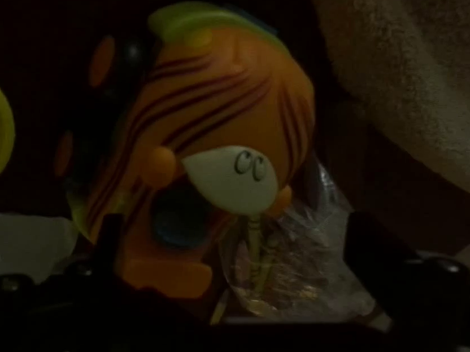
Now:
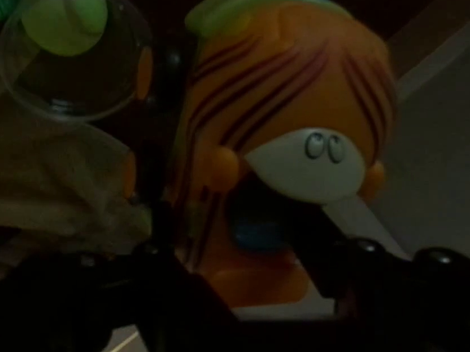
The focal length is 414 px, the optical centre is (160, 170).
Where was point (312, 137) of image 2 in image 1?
moved
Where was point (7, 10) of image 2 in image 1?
out of view
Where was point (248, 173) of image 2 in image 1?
moved
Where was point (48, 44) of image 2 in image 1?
out of view
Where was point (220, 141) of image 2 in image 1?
moved
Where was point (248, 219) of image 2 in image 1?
moved
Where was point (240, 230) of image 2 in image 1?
moved
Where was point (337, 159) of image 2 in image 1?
moved
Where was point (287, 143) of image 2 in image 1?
moved
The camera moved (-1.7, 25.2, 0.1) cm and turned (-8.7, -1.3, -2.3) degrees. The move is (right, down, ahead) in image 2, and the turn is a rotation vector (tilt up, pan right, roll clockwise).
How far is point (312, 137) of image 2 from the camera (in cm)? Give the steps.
Same point in image 1: it moved, so can't triangulate
Estimated depth: about 13.8 cm
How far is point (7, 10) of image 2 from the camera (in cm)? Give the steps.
Same point in image 1: out of view, so can't triangulate
Estimated depth: about 29.4 cm
